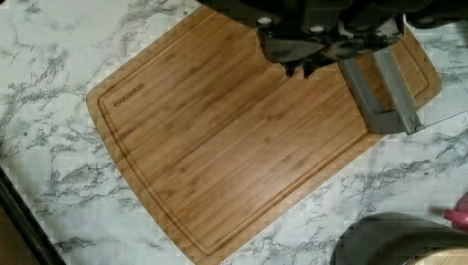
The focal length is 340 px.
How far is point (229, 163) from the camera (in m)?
0.456
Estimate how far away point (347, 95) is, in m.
0.452
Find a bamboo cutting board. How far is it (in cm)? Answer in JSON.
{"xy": [221, 144], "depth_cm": 45.9}
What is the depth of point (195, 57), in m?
0.472
